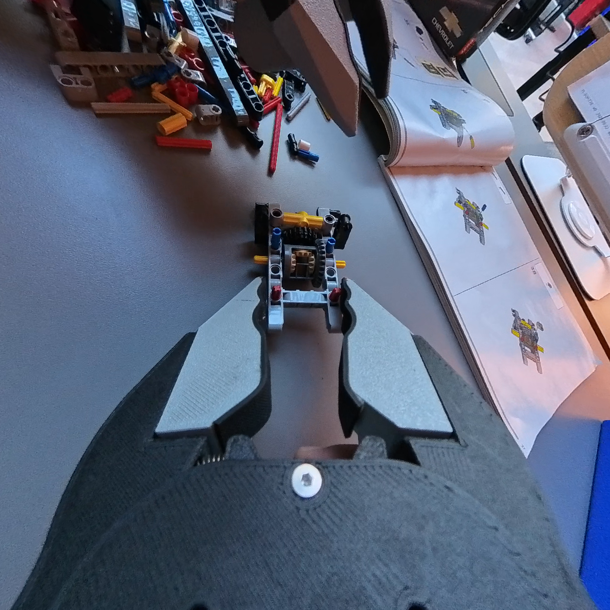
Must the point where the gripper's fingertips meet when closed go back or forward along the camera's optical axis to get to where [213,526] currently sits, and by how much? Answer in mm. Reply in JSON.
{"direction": "back", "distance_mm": 109}

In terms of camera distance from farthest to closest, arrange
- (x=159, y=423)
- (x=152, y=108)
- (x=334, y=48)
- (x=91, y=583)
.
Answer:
(x=152, y=108) → (x=334, y=48) → (x=159, y=423) → (x=91, y=583)

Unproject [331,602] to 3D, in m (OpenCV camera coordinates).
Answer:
(0.004, 0.043, 0.037)

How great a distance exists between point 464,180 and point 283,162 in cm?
21.0

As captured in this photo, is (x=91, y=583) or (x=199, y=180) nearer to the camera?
(x=91, y=583)

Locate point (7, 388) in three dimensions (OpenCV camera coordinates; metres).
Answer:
(-0.114, 0.032, 0.098)

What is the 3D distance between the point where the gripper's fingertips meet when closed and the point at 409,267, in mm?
105

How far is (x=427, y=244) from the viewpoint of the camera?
0.710 feet

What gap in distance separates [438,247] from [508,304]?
9.8 centimetres

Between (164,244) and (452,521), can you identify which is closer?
(452,521)

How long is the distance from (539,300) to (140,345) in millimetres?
365

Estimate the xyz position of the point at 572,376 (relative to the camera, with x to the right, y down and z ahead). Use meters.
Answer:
(0.272, 0.073, 0.261)

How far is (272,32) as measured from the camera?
0.395ft

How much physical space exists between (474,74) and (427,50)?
0.112m

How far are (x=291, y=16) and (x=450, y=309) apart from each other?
8.02 inches

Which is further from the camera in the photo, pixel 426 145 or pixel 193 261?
pixel 426 145

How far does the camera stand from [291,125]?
0.199 m

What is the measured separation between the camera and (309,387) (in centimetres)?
14.8

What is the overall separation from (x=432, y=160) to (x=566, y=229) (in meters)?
0.281

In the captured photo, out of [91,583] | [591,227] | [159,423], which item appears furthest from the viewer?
[591,227]

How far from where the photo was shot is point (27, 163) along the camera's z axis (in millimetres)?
120

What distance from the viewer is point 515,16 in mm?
1543

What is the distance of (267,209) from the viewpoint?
0.483ft

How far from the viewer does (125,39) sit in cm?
15.9

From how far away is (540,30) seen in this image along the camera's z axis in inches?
119.88

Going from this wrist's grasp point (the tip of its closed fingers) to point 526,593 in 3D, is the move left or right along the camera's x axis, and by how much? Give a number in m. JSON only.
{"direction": "right", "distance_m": 0.033}

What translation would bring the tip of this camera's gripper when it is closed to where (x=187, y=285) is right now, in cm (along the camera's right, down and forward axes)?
(-6.2, 0.4, -1.7)
